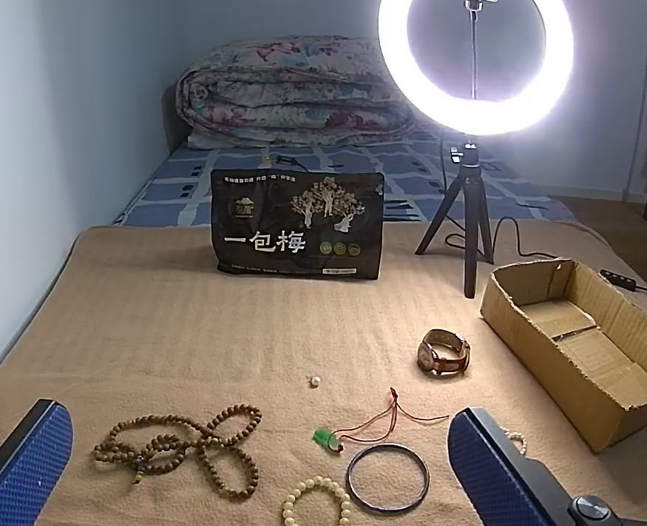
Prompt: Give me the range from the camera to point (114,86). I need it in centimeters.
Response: 83 centimeters

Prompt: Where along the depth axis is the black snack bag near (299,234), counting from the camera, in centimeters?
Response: 63 centimeters

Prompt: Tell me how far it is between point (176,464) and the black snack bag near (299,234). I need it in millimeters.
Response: 360 millimeters

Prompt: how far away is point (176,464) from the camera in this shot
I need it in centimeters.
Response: 35 centimeters

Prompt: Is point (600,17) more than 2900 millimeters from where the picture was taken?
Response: No

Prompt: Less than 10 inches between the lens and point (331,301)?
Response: No

